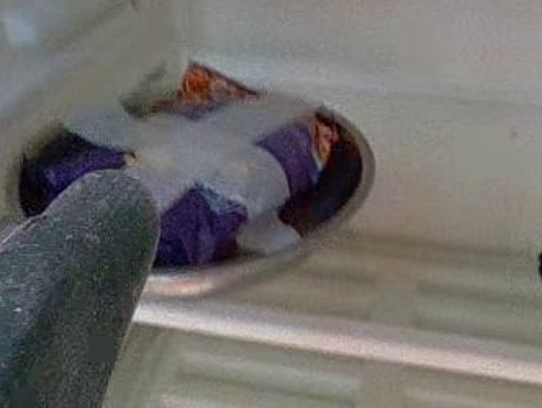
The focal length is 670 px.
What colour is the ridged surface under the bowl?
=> It is off-white.
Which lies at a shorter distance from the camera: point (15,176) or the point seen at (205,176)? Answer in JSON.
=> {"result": "point seen at (205,176)"}
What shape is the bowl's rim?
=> The bowl's rim is round, appearing as an oval from this angle.
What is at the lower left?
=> It is a gripper finger.
